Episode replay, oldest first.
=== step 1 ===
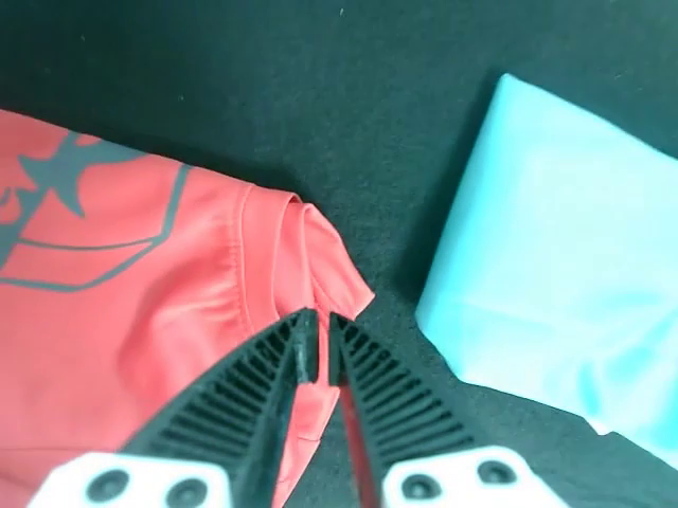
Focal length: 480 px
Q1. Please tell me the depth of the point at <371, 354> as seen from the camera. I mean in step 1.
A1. About 0.110 m from the camera.

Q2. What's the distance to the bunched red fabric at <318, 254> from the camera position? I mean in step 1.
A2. Roughly 0.221 m from the viewpoint.

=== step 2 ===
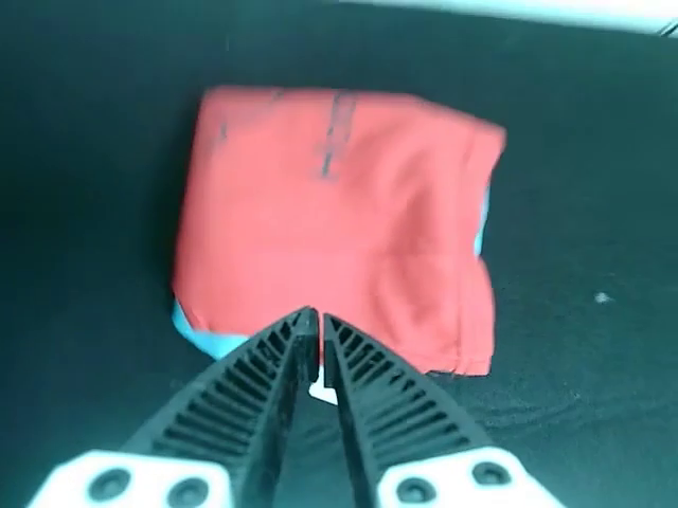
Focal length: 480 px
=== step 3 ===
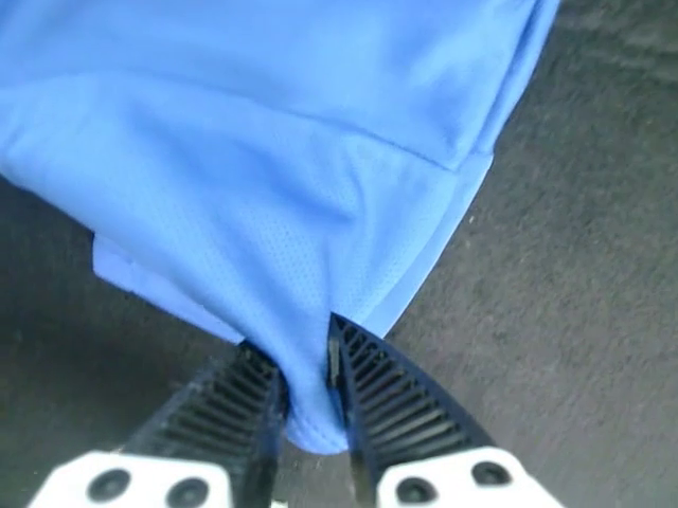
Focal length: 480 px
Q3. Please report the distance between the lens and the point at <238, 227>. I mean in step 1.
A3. It's about 0.210 m away.

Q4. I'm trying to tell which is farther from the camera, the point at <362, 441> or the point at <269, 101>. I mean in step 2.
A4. The point at <269, 101>.

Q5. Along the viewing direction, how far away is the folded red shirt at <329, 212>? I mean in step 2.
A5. I'd say 0.249 m.

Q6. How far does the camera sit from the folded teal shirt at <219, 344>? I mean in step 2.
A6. Close to 0.230 m.

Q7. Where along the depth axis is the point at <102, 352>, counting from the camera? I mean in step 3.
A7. Somewhere near 0.199 m.

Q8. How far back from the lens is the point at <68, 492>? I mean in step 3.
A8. 0.071 m or so.

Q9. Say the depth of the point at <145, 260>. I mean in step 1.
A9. 0.206 m or so.

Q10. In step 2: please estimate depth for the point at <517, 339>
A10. I'd estimate 0.308 m.

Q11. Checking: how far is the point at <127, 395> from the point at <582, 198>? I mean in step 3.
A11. It's about 0.200 m.

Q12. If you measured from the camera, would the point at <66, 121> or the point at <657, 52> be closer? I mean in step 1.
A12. The point at <66, 121>, it seems.

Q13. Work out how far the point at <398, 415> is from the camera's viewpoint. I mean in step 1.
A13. Around 0.091 m.

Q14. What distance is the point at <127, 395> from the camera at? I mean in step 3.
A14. Around 0.205 m.

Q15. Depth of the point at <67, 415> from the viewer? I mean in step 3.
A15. About 0.208 m.

